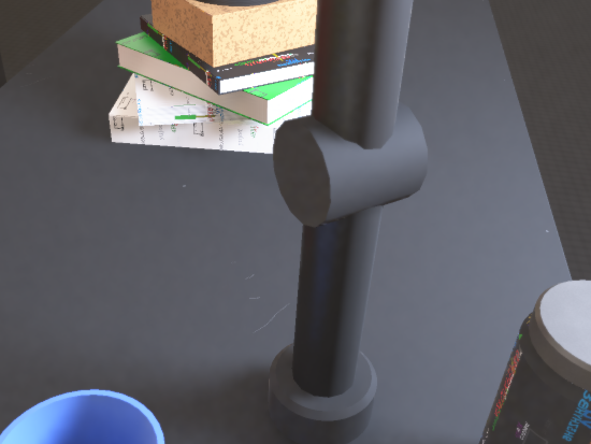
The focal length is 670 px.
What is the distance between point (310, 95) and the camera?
2.291 feet

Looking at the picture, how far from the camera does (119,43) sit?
724 millimetres

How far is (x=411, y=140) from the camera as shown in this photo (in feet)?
1.04

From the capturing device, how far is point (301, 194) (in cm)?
32.3

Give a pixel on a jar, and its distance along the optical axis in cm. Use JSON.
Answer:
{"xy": [572, 412], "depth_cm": 30.1}

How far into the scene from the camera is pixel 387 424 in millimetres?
435

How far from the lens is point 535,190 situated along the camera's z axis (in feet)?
2.23

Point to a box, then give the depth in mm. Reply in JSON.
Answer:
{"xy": [233, 25], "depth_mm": 639}

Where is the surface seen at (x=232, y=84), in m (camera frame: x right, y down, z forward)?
(-0.060, -0.131, 0.641)

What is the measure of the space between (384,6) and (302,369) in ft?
0.72

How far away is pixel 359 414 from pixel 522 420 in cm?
10.9

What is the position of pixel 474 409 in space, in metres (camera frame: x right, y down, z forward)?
(0.121, 0.126, 0.448)

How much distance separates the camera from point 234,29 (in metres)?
0.64

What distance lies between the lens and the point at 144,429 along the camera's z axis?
12.61 inches

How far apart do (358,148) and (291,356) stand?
0.18 metres

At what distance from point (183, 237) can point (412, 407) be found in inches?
9.86
